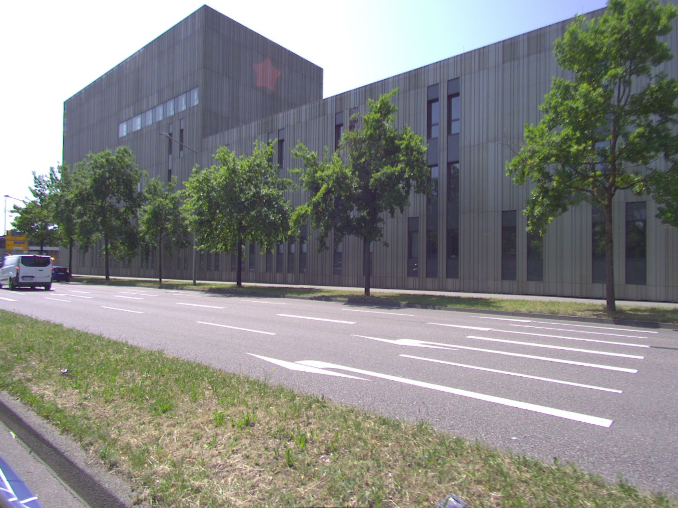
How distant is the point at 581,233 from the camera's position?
20.6m

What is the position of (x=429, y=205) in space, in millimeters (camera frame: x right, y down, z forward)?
(5478, -2892, 25759)

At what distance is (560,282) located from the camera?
21.1 meters

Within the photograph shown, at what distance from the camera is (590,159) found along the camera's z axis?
45.7 ft

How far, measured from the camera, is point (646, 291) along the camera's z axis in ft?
62.2

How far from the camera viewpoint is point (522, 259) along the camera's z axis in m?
22.3

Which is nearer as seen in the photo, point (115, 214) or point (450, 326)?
point (450, 326)

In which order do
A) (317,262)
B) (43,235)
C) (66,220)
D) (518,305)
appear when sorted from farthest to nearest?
(43,235) → (66,220) → (317,262) → (518,305)

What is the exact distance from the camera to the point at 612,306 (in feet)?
54.1

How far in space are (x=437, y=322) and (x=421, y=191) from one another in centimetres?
1136

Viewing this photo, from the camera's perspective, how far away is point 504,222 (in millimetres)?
22951

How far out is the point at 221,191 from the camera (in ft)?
83.3

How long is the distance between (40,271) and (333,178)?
17.8 m

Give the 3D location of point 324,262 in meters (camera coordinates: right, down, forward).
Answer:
(-1.04, 0.62, 30.97)

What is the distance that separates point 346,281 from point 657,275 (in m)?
17.3

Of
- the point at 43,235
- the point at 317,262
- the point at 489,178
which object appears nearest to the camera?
the point at 489,178

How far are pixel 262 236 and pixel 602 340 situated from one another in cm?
1925

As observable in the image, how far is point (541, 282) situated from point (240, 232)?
1709 cm

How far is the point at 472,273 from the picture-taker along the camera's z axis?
23.9m

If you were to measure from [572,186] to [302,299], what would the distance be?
1242 centimetres

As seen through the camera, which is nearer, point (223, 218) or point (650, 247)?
point (650, 247)

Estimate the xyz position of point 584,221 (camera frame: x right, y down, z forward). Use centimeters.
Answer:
(1177, -153, 2051)
